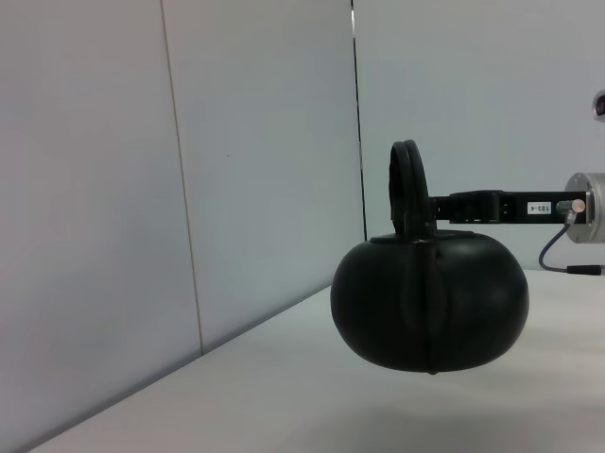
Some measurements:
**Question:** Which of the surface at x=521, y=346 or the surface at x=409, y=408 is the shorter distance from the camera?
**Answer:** the surface at x=409, y=408

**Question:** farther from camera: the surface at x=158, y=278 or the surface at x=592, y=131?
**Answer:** the surface at x=592, y=131

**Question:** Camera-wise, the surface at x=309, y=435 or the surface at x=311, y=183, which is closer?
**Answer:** the surface at x=309, y=435

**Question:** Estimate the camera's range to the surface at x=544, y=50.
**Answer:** 78.0 cm

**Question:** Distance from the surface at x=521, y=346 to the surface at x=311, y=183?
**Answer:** 36.9 cm

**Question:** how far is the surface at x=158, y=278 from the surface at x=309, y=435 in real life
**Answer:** 23.2 cm

